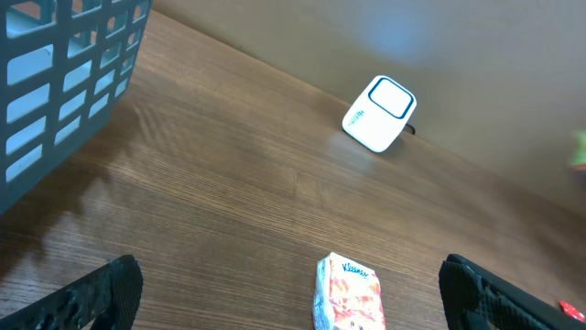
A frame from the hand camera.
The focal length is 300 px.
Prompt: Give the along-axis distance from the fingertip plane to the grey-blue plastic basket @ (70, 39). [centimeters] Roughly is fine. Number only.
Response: 9

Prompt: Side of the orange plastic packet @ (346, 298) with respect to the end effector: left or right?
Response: right

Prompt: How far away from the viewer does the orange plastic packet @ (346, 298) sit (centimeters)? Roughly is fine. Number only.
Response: 24

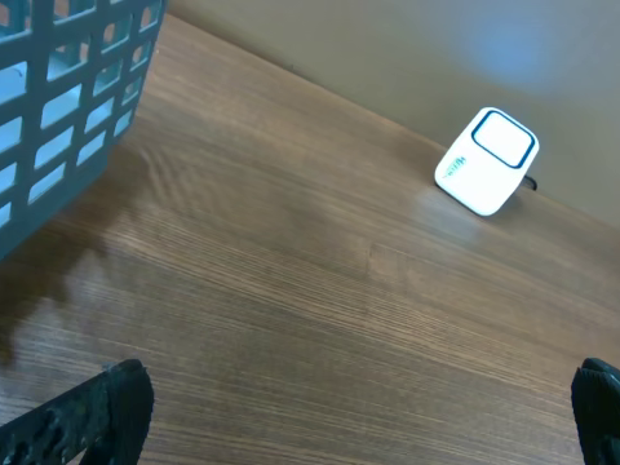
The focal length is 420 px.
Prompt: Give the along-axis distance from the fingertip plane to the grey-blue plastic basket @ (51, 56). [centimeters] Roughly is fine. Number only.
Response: 9

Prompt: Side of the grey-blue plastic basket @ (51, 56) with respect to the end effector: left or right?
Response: left

